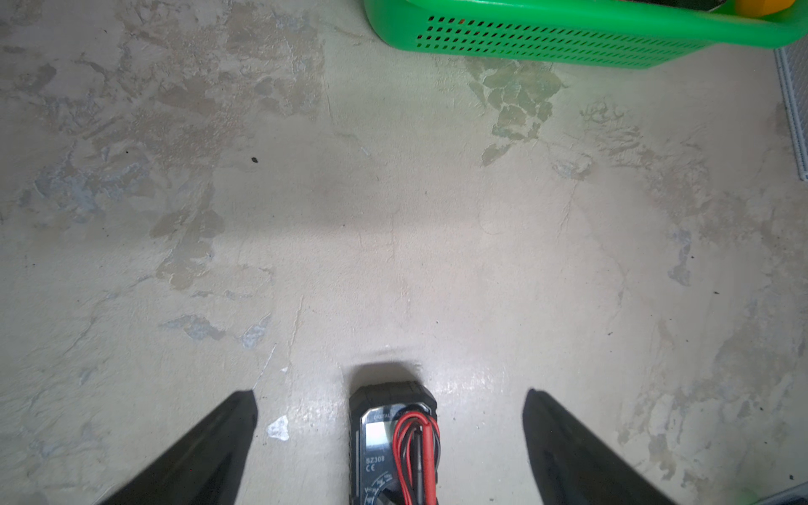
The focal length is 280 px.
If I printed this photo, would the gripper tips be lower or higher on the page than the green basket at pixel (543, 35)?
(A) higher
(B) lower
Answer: B
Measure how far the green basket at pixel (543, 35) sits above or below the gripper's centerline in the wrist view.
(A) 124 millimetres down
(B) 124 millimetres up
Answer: B
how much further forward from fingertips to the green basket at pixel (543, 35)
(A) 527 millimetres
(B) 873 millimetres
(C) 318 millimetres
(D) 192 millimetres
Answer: D
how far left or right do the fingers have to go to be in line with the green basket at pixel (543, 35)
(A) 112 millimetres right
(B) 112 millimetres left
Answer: A
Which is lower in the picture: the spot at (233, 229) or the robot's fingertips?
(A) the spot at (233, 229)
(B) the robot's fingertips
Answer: B
